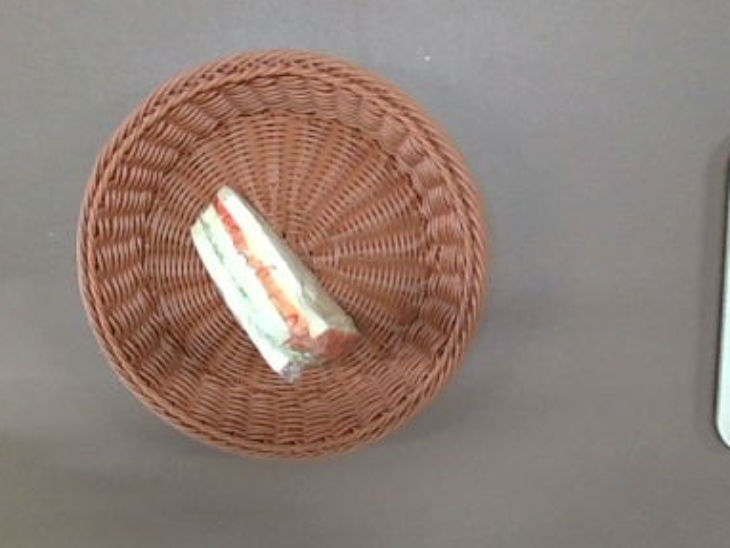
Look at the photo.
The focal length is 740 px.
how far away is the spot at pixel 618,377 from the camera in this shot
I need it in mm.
600 mm.
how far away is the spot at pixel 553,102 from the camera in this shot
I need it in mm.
565 mm.
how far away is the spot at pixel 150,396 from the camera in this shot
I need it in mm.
547 mm.
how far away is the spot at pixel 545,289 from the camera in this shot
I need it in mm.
588 mm.
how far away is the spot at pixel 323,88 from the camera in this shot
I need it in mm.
524 mm.
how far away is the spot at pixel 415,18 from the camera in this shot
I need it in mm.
555 mm.
